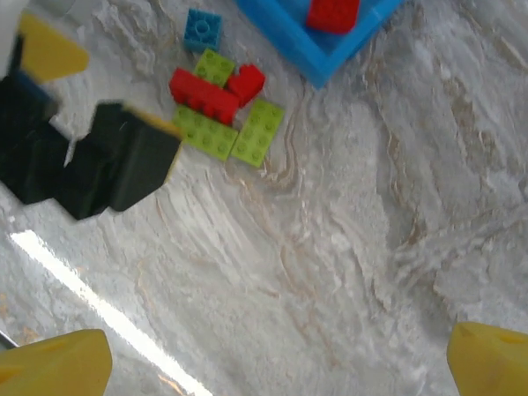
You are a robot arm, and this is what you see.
Once the picture is given a quarter turn to the right, is the lime green brick near (202,132) positioned higher or lower than the small red block near (333,17)?
a: lower
b: higher
b
To push the lime green brick near (202,132) away from the small red block near (333,17), should I put my hand on the right or left side of the lime green brick near (202,132), as seen from the camera?
a: left
b: right
b
